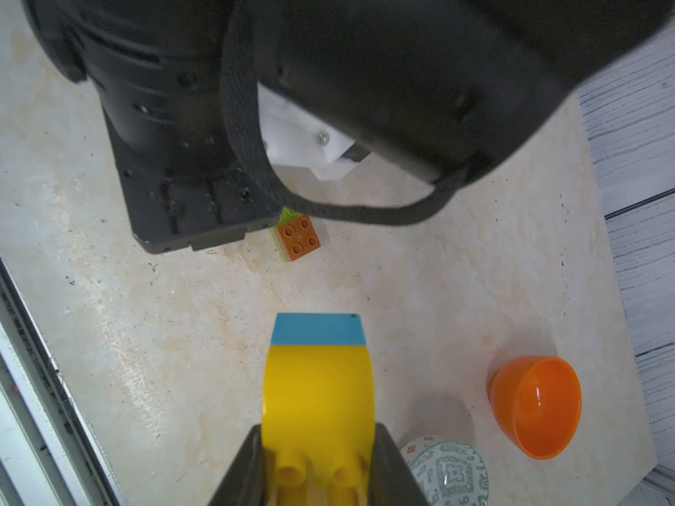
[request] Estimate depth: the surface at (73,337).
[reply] 8.6 inches
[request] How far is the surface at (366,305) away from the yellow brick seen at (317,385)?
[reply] 9.5 inches
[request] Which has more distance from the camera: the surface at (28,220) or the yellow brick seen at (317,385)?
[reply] the surface at (28,220)
